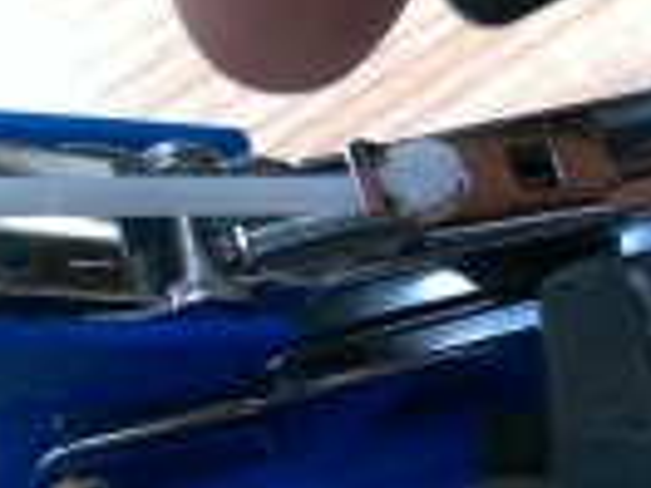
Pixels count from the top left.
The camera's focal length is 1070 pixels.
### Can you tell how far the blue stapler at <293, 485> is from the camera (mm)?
The photo places the blue stapler at <293, 485> at a depth of 104 mm.

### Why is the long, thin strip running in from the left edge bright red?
It isn't red; the strip coming in from the left is a pale whitish grey.

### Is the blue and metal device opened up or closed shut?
It is opened up, with its inner metal parts exposed.

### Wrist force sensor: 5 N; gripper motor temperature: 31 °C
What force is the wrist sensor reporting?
5 N

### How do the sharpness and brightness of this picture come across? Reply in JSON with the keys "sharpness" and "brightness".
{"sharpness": "blurry", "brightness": "bright at the top, darker toward the bottom"}

